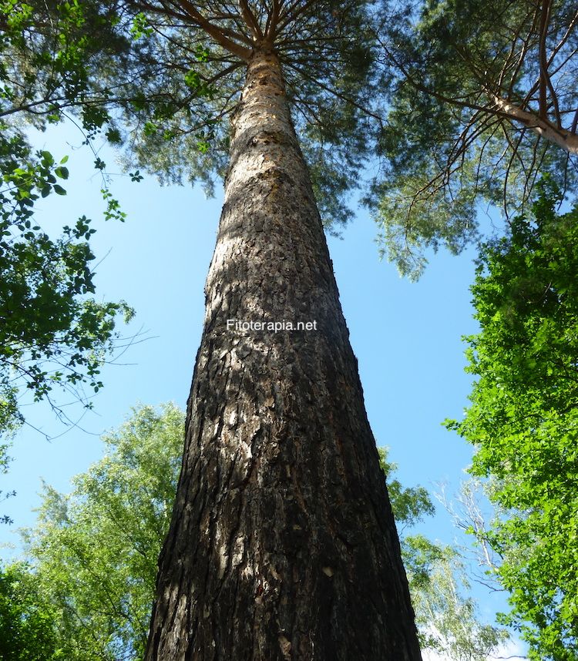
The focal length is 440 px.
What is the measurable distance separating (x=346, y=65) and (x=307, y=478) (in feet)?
30.1

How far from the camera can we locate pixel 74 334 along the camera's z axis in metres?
5.73

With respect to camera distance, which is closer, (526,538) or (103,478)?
(526,538)

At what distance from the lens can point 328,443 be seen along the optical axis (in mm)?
1471

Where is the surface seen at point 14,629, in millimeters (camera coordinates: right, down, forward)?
(-3896, 4245, 6234)

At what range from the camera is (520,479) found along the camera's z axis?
21.5 feet

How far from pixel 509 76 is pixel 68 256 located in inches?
394

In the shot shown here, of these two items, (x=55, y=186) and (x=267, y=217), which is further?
(x=55, y=186)

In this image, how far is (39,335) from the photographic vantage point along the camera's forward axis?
5.10m

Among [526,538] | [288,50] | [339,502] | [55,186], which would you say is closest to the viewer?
[339,502]

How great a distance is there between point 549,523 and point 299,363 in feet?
17.4

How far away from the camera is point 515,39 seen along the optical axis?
8.15 m

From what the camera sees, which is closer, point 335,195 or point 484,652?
point 335,195

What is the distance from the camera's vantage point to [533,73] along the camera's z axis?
943 centimetres

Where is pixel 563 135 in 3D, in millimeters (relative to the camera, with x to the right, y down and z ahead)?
(4609, -3264, 7375)

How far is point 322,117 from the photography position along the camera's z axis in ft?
30.8

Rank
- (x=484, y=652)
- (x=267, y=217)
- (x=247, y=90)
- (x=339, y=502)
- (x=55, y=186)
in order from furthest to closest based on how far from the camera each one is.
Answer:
1. (x=484, y=652)
2. (x=247, y=90)
3. (x=55, y=186)
4. (x=267, y=217)
5. (x=339, y=502)

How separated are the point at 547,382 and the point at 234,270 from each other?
5.40 metres

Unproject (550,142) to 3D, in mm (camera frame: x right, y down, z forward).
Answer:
(5728, -4108, 9625)

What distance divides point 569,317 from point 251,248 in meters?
5.83

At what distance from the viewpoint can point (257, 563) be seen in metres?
1.16

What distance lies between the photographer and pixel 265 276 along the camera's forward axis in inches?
83.7

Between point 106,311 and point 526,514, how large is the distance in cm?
1259
